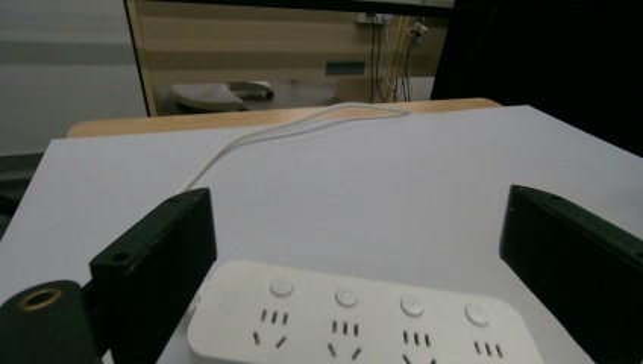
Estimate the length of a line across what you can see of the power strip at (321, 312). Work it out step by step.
Actual size ~ 20.1 cm
Edge pixels: (196, 312), (516, 312)
Size in pixels = 516 - 196 = 320 px
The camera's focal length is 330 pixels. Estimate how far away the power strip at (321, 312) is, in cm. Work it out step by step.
Depth = focal length * actual size / size in pixels = 330 * 20.1 / 320 = 20.7 cm
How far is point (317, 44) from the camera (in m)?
1.47
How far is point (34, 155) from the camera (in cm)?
121.0
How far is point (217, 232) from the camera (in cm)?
28.6
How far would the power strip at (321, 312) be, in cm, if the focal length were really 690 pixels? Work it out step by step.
Depth = focal length * actual size / size in pixels = 690 * 20.1 / 320 = 43.3 cm
